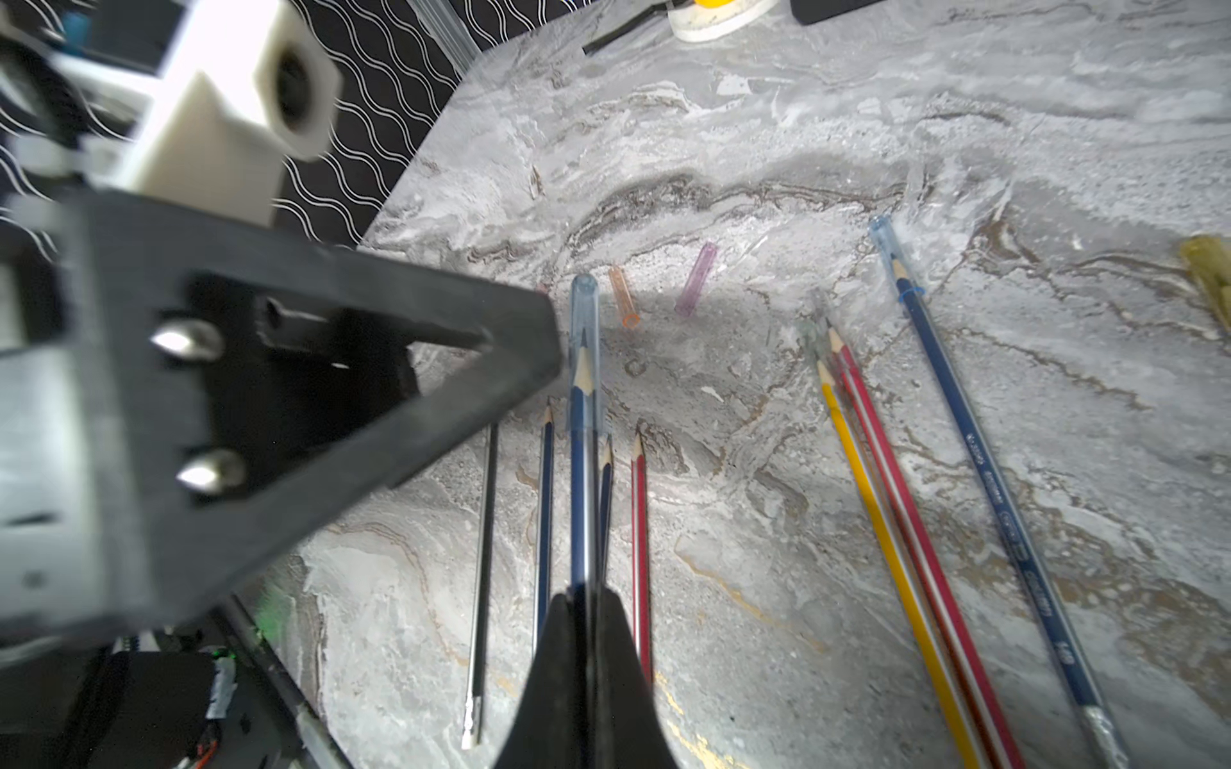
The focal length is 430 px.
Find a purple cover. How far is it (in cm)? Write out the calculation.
Pixel: (696, 279)
Opposite edges: (681, 315), (712, 242)
Span in pixels = sqrt((712 - 681)^2 + (315 - 242)^2) = 79 px
Real span: about 4.9 cm
Depth = focal length * real span / span in pixels = 430 * 4.9 / 79 = 26.7 cm
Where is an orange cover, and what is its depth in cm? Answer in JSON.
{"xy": [624, 297], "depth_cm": 29.3}
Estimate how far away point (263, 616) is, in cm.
33.0
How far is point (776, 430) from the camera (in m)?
0.206
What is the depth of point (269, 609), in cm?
33.1
